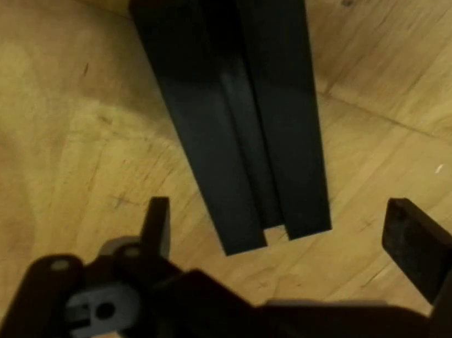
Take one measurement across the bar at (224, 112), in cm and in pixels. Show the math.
Real size: about 6.3 cm
Edge pixels: (174, 127), (314, 88)
Apparent size = sqrt((314 - 174)^2 + (127 - 88)^2) = 145 px
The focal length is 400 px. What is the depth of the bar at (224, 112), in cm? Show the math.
Distance = focal length * real size / apparent size = 400 * 6.3 / 145 = 17.4 cm
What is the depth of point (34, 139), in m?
0.19
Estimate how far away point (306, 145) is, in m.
0.19
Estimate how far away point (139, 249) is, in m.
0.12
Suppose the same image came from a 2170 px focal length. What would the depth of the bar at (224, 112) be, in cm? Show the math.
Distance = focal length * real size / apparent size = 2170 * 6.3 / 145 = 94.3 cm
